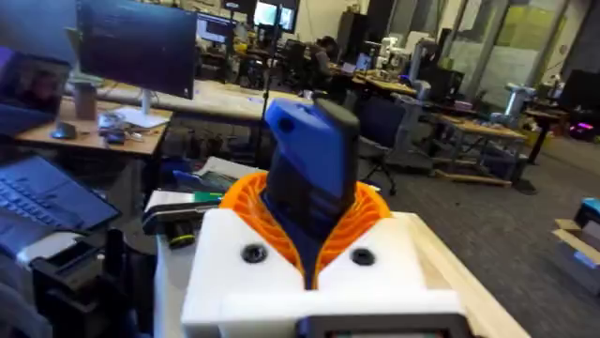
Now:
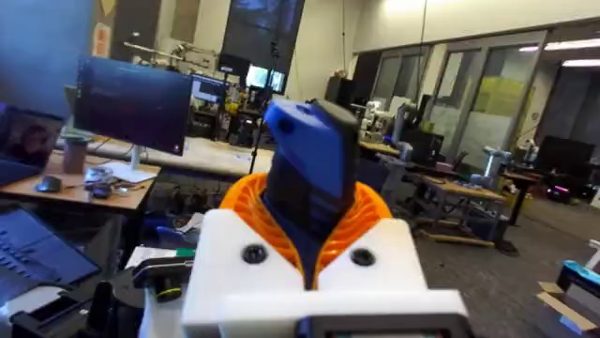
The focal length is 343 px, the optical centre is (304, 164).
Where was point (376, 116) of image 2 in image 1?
[392, 54]
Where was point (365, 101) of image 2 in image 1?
[380, 38]
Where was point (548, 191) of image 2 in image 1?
[571, 128]
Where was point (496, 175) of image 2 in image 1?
[517, 113]
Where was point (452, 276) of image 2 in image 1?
[467, 214]
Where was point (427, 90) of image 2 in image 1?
[447, 23]
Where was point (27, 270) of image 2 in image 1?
[50, 215]
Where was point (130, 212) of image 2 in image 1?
[147, 157]
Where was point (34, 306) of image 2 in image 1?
[51, 252]
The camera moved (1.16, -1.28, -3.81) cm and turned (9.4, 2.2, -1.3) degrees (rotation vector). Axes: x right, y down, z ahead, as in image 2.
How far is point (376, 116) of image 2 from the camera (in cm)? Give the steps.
Match in image 1: (392, 54)
Lens distortion: small
With the camera's turn undone = (392, 54) rotated by (-9.4, -2.2, 1.3) degrees = (377, 116)
Parallax in x = 377 - 376 = 1 px, too small to triangulate
Estimated depth: about 623.6 cm
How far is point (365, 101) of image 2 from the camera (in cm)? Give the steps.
Match in image 1: (380, 38)
Lens distortion: small
With the camera's turn undone = (380, 38) rotated by (-9.4, -2.2, 1.3) degrees = (365, 101)
Parallax in x = 365 - 365 = 0 px, too small to triangulate
Estimated depth: about 692.9 cm
